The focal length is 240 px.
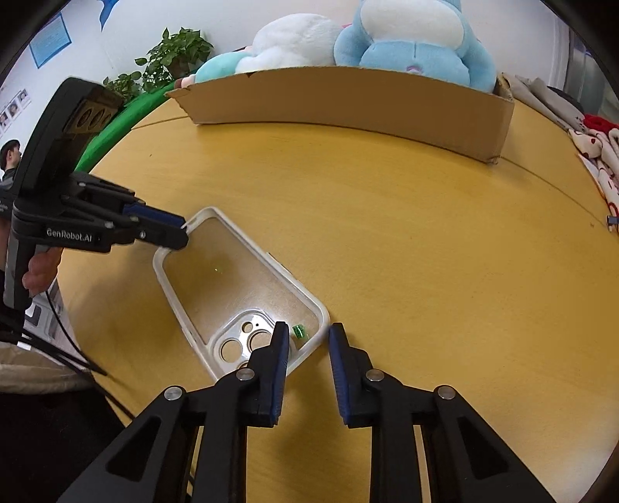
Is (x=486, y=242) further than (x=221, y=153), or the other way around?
(x=221, y=153)

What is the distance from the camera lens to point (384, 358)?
119mm

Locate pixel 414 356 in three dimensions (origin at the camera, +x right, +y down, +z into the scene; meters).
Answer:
(0.060, 0.049, 0.116)

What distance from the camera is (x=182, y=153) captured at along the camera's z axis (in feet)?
0.918

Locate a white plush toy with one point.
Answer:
(293,39)

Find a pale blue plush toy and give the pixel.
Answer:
(413,43)

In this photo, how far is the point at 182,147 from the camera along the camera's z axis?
0.953 feet

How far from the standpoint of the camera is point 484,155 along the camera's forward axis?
164 millimetres

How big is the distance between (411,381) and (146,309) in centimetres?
19.7

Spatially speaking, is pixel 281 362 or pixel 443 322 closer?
pixel 281 362

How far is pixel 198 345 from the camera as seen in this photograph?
139 mm

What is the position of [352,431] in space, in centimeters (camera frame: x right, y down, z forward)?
(2.4, 8.6, 10.2)

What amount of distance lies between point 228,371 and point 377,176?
0.611 feet

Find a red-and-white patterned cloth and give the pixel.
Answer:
(604, 155)

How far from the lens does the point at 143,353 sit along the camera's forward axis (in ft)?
0.467

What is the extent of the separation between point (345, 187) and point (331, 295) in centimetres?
9.5

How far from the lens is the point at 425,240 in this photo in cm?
15.0

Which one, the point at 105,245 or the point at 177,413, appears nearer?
the point at 177,413

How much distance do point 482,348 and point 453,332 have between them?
0.023 m

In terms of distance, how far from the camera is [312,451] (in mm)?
100
